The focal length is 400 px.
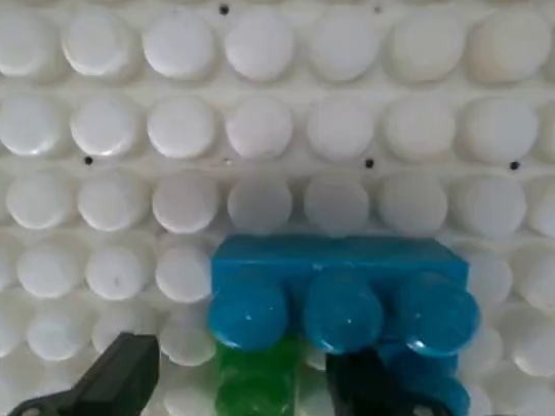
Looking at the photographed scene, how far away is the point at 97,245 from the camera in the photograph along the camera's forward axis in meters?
0.18

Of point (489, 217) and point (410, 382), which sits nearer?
point (410, 382)

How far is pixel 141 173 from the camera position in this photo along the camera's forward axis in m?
0.17

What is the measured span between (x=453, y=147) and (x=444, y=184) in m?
0.02

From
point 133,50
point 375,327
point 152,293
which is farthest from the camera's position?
point 152,293

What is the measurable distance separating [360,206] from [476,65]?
7.0 centimetres

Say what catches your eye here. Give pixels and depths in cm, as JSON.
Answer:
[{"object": "blue brick", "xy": [339, 283], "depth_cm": 13.9}, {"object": "green brick", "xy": [251, 396], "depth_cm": 14.0}]

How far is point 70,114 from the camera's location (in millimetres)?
163

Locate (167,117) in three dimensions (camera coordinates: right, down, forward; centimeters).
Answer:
(-4.4, -3.6, 15.8)

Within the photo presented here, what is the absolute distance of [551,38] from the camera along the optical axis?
0.15 metres

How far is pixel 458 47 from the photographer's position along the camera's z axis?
0.15 m

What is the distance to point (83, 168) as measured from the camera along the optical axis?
0.17 m

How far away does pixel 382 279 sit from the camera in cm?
14.6

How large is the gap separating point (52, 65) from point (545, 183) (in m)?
0.20

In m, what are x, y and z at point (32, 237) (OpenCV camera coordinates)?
(-0.111, 0.013, 0.177)

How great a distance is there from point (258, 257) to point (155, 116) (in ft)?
0.23

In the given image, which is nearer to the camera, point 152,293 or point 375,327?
point 375,327

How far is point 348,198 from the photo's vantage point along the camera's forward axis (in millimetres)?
163
